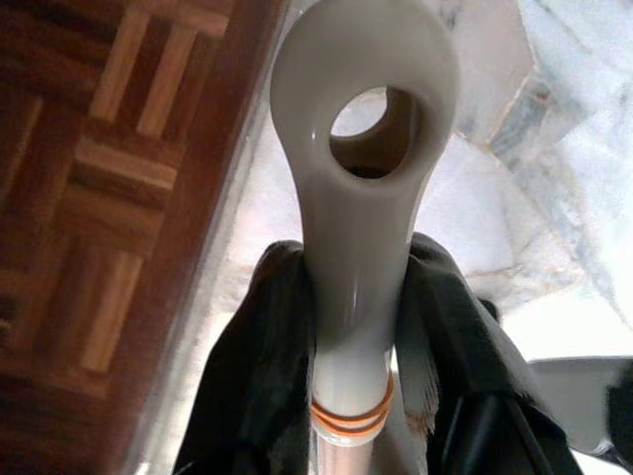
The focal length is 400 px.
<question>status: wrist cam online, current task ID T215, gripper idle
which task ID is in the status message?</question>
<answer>T215</answer>
<question>Please estimate how far the spot at [360, 148] lies from the spot at pixel [88, 137].</question>
<answer>around 454 mm</answer>
<question>What's the spatial distance between the spot at pixel [166, 35] and the spot at pixel [576, 187]?</question>
<answer>around 666 mm</answer>
<question>which of the spot at [360, 148] and the spot at pixel [576, 187] does the camera see from farther away</question>
<answer>the spot at pixel [576, 187]</answer>
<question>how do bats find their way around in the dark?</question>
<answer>Most bats use echolocation, making high-pitched calls and listening for the echoes.</answer>
<question>For this photo, is the spot at pixel [88, 137] or the spot at pixel [389, 235] closer to the camera?</question>
<answer>the spot at pixel [389, 235]</answer>
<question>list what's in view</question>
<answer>pale handle-like object with a hole, dark gripper fingers, parquet floor, marble-look stone floor</answer>
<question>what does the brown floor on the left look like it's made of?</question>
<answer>It looks like wood, laid as parquet strips.</answer>
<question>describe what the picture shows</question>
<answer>A glossy pale shaft with a rounded, holed end and orange rings lower down sits between two dark gripper fingers, above a floor that is part parquet and part pale stone.</answer>
